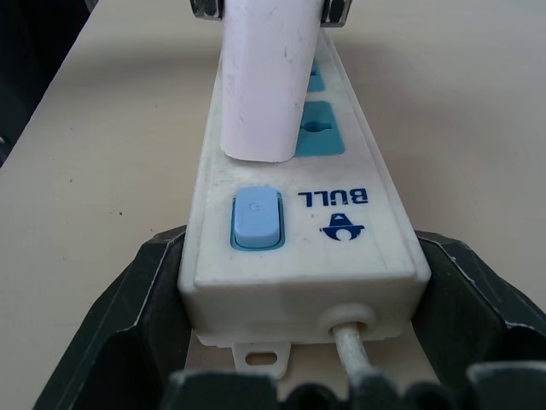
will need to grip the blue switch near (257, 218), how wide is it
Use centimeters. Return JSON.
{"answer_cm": 1.0}
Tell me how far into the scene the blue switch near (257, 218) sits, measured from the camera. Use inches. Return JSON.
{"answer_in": 3.1}
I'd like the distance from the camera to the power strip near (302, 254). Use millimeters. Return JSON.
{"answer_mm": 75}
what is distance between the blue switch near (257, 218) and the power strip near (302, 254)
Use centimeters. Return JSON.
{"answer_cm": 1.3}
